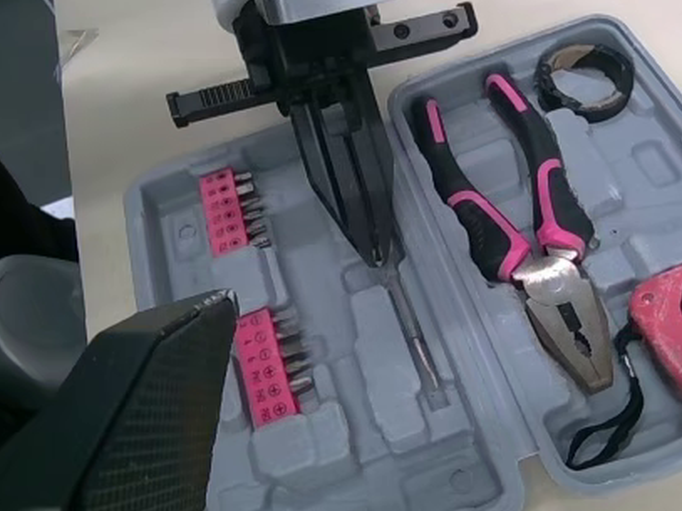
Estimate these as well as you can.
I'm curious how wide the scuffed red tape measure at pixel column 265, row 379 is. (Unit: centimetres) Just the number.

1.6

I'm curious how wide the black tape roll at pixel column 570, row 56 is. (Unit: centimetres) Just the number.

4.3

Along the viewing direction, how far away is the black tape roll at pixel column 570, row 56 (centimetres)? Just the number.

31.2

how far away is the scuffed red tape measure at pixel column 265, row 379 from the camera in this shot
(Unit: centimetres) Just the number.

24.9

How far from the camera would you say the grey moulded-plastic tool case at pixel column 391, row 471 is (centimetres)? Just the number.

23.3

